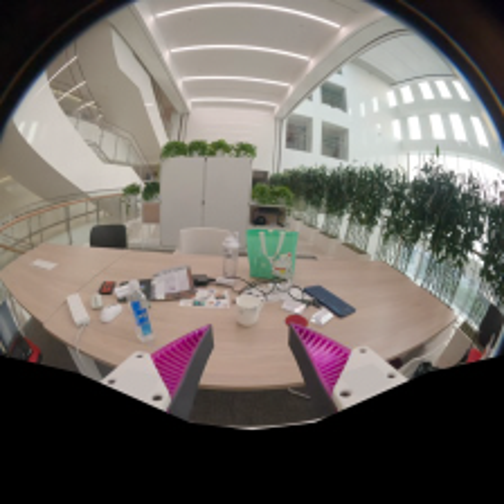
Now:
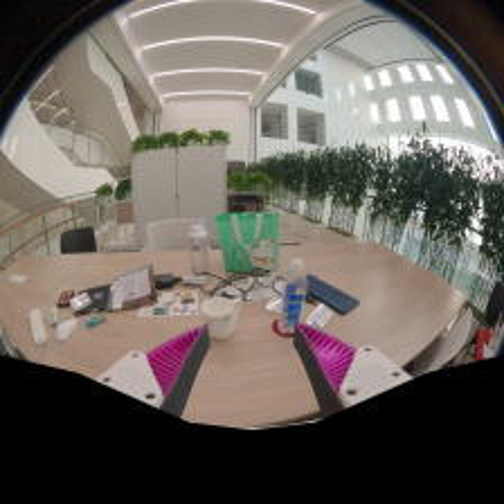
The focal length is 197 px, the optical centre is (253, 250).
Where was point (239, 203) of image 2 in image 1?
[261, 214]
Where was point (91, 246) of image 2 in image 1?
[122, 242]
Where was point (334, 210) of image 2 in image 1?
[350, 227]
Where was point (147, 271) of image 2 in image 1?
[185, 270]
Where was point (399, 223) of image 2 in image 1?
[408, 244]
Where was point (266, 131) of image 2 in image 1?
[291, 142]
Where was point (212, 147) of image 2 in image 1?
[239, 158]
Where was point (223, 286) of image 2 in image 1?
[249, 289]
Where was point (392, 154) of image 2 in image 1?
[407, 177]
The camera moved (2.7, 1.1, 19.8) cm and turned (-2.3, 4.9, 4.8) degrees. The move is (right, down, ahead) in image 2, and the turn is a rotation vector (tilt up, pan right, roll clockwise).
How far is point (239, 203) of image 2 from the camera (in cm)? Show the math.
In image 1: (261, 214)
Lens distortion: small
With the camera's turn undone = (261, 214) rotated by (2.3, -4.9, -4.8) degrees = (241, 206)
Parallax in y = 206 - 203 = 3 px, too small to triangulate
Estimated depth: about 332.5 cm
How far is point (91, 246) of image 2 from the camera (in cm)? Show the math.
In image 1: (122, 242)
Lens distortion: too large to triangulate
Estimated depth: about 127.8 cm
